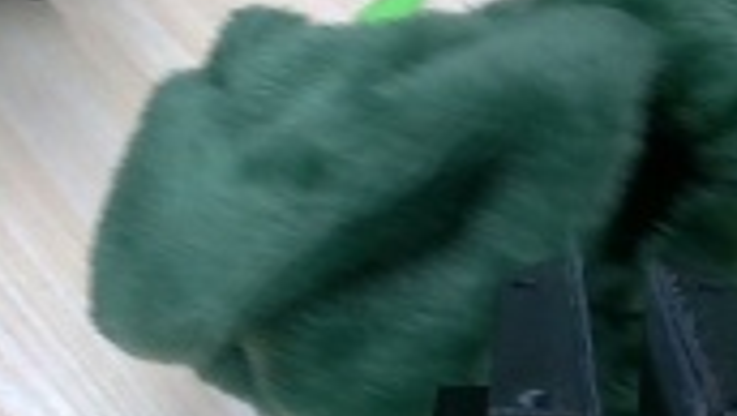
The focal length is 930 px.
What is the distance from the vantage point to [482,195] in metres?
0.109

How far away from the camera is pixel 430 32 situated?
0.380 feet

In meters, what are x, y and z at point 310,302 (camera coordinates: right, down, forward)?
(-0.006, 0.011, 0.113)

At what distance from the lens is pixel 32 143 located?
0.731 ft

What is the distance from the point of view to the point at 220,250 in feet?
0.384

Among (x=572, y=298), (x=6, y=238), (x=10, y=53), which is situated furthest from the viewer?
(x=10, y=53)

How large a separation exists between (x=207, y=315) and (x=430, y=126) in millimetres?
36

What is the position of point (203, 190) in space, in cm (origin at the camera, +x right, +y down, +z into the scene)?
(-1.9, -0.2, 11.3)

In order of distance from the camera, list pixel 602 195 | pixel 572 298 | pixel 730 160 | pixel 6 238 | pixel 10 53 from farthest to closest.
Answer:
pixel 10 53 > pixel 6 238 > pixel 730 160 > pixel 602 195 > pixel 572 298

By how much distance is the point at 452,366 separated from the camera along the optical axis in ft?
0.349

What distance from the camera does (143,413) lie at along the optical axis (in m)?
0.174

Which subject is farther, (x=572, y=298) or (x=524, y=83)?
(x=524, y=83)

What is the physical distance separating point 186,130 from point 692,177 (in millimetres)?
72

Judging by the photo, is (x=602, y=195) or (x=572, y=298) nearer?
(x=572, y=298)

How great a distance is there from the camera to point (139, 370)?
0.588ft

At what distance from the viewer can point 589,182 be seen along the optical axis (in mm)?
110

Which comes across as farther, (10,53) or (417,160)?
(10,53)

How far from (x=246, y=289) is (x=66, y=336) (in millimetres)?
78

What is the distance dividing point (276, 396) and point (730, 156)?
0.075 meters

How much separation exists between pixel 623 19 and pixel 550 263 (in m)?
0.049

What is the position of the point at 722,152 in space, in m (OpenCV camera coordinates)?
(0.053, -0.009, 0.135)

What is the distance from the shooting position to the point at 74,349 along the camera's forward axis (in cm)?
18.6
